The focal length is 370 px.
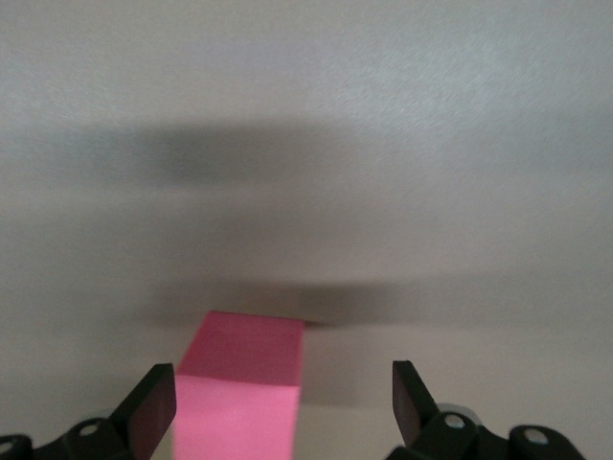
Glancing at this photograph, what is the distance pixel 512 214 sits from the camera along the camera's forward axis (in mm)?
202

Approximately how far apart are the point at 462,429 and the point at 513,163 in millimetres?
147

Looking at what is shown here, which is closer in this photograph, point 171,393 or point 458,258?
point 171,393

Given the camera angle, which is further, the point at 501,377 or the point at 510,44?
the point at 501,377

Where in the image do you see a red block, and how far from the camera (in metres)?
[244, 384], 0.173 metres

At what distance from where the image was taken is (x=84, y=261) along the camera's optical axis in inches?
8.64

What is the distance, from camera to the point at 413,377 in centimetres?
13.1

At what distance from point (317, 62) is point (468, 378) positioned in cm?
20.8

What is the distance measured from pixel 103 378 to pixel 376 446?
18.9 cm

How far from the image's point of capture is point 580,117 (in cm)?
18.7

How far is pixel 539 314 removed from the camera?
0.22 metres

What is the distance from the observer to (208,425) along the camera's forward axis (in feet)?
0.58

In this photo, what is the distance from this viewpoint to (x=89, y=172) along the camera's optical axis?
20.4 centimetres

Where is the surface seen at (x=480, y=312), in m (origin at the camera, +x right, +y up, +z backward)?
(0.102, -0.049, -0.220)

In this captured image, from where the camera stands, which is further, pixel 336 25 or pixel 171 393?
pixel 336 25

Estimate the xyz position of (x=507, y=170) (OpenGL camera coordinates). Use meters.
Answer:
(0.105, 0.033, -0.196)

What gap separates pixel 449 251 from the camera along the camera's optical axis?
21.0 cm

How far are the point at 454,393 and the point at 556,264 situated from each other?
102 mm
